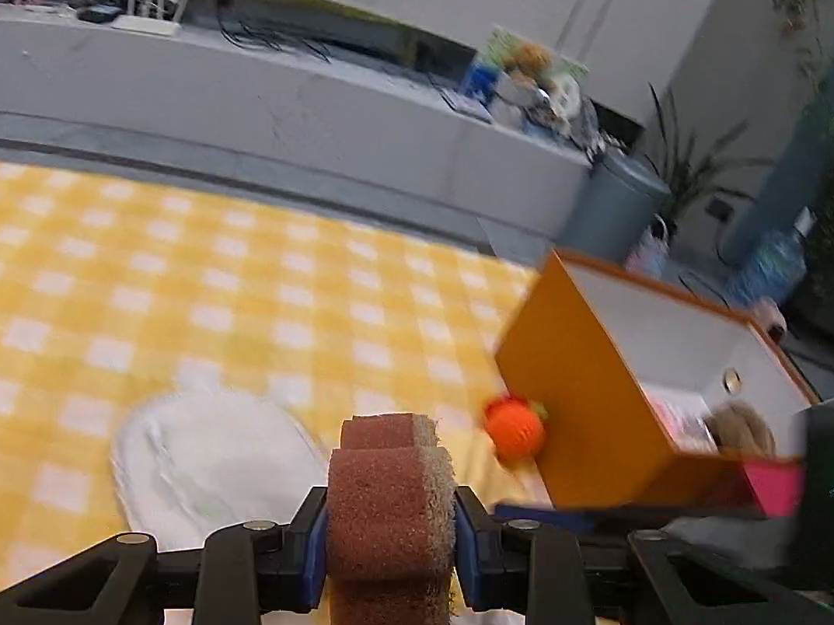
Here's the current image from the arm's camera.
depth to the orange knitted ball - 40.9 centimeters.
nearer item, the orange box vs the brown sponge at pixel [388, 498] - The brown sponge.
the orange knitted ball width estimate - 3.9 centimeters.
